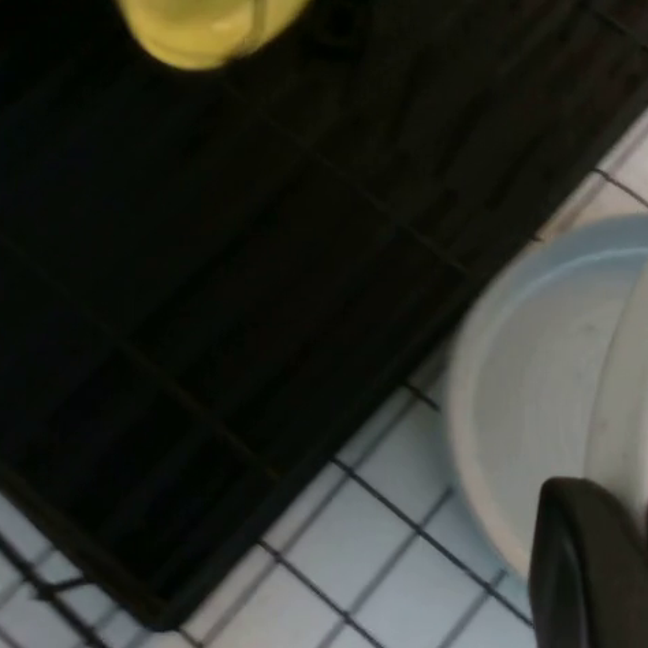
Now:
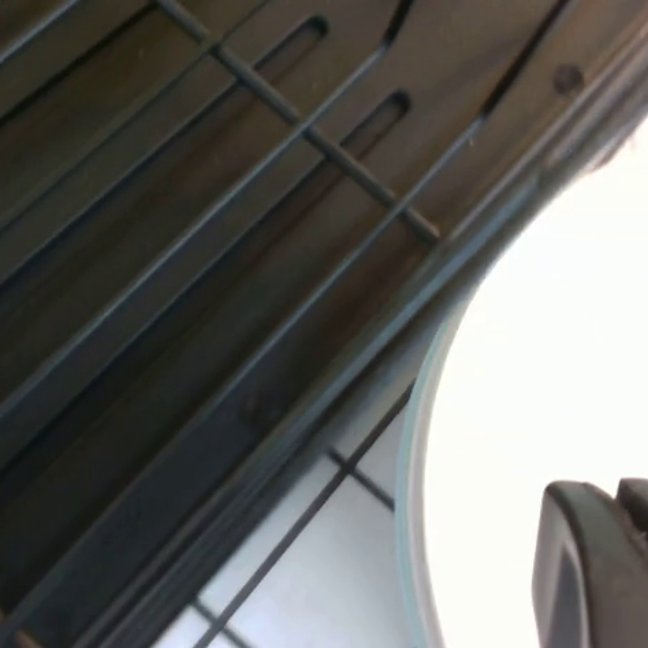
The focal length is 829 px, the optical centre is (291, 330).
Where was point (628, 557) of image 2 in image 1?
on the gripper
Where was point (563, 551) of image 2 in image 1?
on the gripper
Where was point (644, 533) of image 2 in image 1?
on the gripper
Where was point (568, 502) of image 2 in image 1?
on the gripper
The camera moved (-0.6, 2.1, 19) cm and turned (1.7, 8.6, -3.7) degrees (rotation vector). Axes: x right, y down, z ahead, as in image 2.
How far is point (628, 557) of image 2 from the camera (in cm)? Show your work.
Match in image 1: it moves with the camera, so can't triangulate
Estimated depth ≈ 9.1 cm
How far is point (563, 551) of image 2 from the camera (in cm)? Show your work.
Match in image 1: it moves with the camera, so can't triangulate
Estimated depth ≈ 10.3 cm
